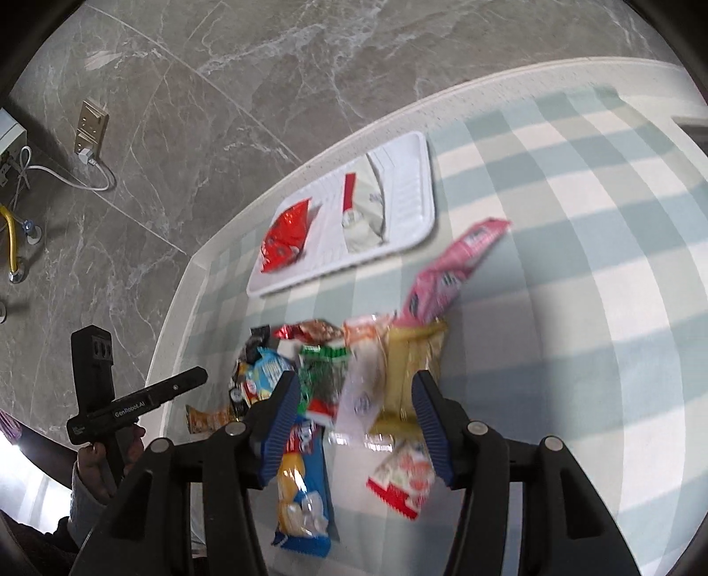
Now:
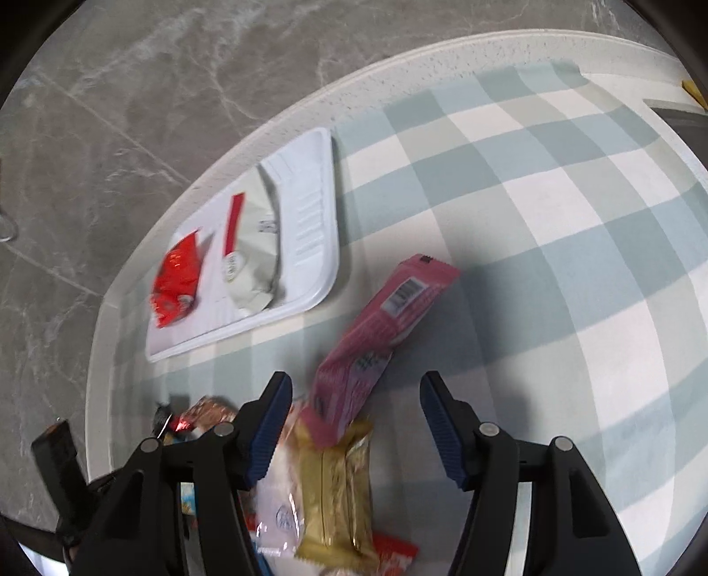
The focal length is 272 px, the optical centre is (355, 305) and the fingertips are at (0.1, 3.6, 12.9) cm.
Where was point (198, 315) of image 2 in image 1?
[302, 263]
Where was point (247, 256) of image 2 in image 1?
[362, 213]
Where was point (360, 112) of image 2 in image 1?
[447, 123]
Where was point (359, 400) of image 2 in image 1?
[441, 306]
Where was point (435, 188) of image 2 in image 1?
[500, 180]
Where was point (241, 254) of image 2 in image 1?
[358, 211]
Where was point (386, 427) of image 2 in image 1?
[457, 330]
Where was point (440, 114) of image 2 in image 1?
[507, 129]
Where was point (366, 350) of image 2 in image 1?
[451, 268]
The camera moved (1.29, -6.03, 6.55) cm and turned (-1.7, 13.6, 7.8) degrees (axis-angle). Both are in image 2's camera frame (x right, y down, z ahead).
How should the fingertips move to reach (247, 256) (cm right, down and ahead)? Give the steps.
Match in image 1: (362, 213)
Lens distortion: small
With the camera's turn undone = (362, 213) rotated by (1.7, -13.6, -7.8) degrees = (283, 206)
Parallax in y = 206 − 256 = -50 px
Pixels from centre = 206 − 305 = -99 px
Depth = (focal length × move down − pixels from centre × move ahead) / parallax = (272 × (-6.03) − (-99) × 6.55) / (-50) = (-1640.16 − (-648.45)) / (-50) = -991.71 / (-50) = 19.8 cm
Right of the camera ≈ -8.4 cm
Down from the camera ≈ -3.8 cm
Offset = (right, down, depth) − fingertips = (-8.4, -3.8, 19.8) − (0.1, 3.6, 12.9) = (-8.5, -7.4, 6.9) cm
Between the fingers? no
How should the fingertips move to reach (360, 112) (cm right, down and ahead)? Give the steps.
Match in image 1: (447, 123)
Lens distortion: too large to triangulate
Estimated depth ≈ 23.0 cm
Right of the camera ≈ 0.6 cm
Down from the camera ≈ -20.0 cm
Offset = (right, down, depth) − fingertips = (0.6, -20.0, 23.0) − (0.1, 3.6, 12.9) = (0.5, -23.6, 10.1) cm
Between the fingers? no
